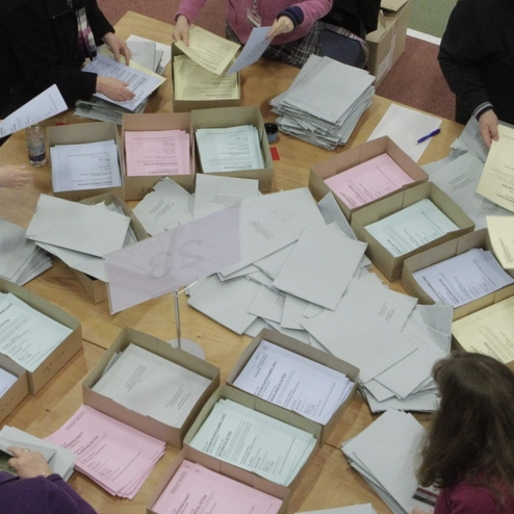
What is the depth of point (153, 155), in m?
4.371
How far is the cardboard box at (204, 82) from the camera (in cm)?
454.7
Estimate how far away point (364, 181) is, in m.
4.266
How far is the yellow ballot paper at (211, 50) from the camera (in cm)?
458.6
